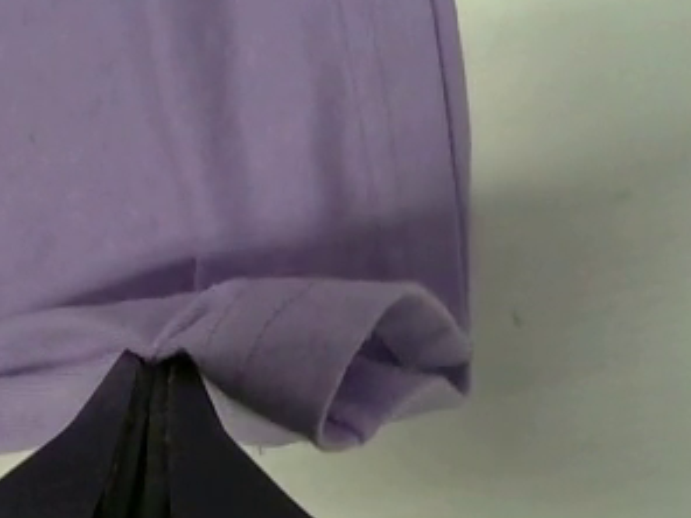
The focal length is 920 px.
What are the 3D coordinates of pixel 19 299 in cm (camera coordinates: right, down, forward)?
(-8.7, 1.1, 23.6)

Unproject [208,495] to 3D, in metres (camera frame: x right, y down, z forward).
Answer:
(-0.013, 0.022, 0.085)

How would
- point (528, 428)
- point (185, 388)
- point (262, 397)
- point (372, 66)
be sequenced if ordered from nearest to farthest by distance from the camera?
point (185, 388) < point (262, 397) < point (372, 66) < point (528, 428)

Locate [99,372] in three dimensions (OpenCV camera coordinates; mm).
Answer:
(-64, 29, 231)

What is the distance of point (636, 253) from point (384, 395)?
0.219ft

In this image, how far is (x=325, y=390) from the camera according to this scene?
157 millimetres

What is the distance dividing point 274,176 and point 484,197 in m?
0.048

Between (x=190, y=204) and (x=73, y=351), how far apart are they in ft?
0.164

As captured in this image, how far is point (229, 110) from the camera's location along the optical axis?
21.4 centimetres

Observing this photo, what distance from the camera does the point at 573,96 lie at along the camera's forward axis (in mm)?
207

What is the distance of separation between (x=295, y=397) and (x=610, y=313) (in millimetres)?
96

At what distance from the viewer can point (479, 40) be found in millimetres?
205

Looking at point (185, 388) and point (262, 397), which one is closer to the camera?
point (185, 388)

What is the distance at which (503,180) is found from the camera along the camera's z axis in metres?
0.214

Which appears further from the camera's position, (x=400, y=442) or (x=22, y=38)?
(x=400, y=442)

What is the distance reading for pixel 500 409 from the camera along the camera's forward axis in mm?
233

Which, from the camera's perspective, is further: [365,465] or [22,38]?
[365,465]

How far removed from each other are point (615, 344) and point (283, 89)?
97 mm

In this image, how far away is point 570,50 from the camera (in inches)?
8.01

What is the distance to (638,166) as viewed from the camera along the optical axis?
0.691 feet

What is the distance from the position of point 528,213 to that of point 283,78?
6.4 cm

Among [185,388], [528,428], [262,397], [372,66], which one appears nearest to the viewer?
[185,388]

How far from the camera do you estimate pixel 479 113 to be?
0.210 meters
